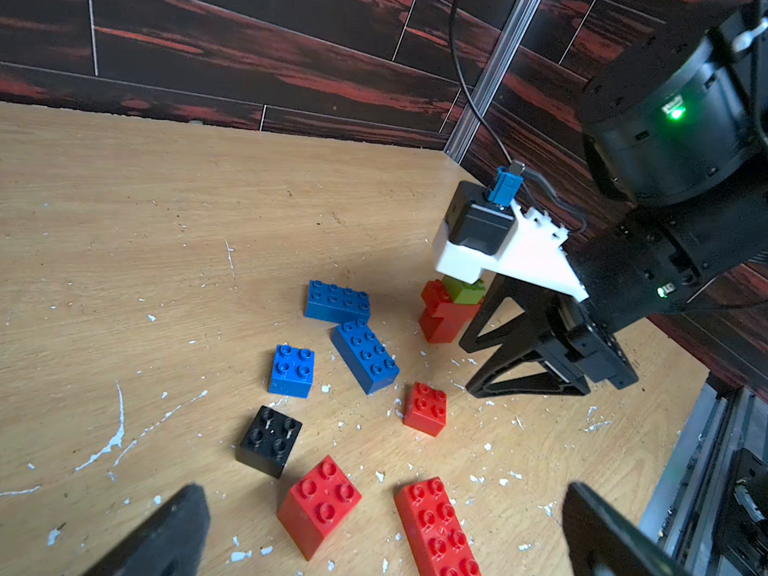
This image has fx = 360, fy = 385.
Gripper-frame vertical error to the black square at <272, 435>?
down: 4.0 in
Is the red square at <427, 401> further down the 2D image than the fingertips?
nope
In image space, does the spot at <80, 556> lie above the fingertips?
nope
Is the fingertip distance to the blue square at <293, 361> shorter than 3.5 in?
nope
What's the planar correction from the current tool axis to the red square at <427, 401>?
right: 1.8 in, down: 5.1 in
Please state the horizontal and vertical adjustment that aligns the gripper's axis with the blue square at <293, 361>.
left: 2.4 in, down: 3.5 in
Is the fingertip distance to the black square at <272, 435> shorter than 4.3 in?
nope
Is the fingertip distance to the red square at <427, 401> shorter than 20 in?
yep
